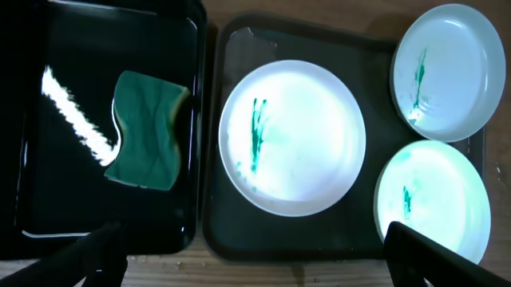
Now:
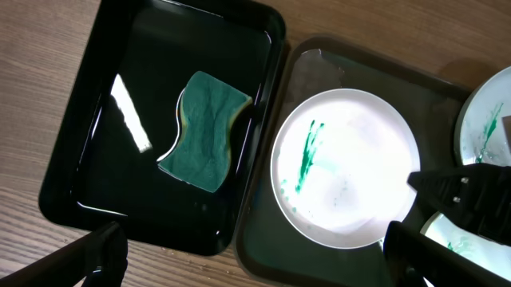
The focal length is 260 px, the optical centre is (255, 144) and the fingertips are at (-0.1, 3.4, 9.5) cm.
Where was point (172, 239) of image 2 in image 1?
[138, 246]
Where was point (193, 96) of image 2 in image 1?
[125, 97]
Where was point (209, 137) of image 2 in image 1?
[151, 136]
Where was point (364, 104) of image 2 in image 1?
[300, 73]
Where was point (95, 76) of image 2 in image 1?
[14, 95]
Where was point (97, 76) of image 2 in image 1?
[17, 93]
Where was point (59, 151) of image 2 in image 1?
out of view
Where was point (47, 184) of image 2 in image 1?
out of view
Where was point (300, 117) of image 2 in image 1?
[241, 98]
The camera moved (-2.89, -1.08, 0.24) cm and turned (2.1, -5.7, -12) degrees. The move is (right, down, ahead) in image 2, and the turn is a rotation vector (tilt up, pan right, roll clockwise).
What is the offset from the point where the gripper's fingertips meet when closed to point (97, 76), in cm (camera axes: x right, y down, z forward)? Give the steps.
Match in image 1: (17, 93)
Lens distortion: small, but the parallax is too slight for a reliable depth
Estimated depth ≈ 27.1 cm
Right of the camera ≈ -16.6 cm
Down from the camera ≈ -7.2 cm
From the fingertips = (right, down, depth) − fingertips = (-16.6, -7.2, 27.1) − (-0.1, 3.4, 9.5) = (-16.5, -10.6, 17.6) cm
Would the fingertips close on that exact spot? no
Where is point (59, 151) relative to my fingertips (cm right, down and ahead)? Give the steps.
Match in image 1: out of view, so can't triangulate
Estimated depth ≈ 24.5 cm
Right of the camera ≈ -18.7 cm
Down from the camera ≈ 0.7 cm
From the fingertips = (right, down, depth) − fingertips = (-18.7, 0.7, 24.5) − (-0.1, 3.4, 9.5) = (-18.6, -2.7, 15.0) cm
Would the fingertips close on that exact spot? no
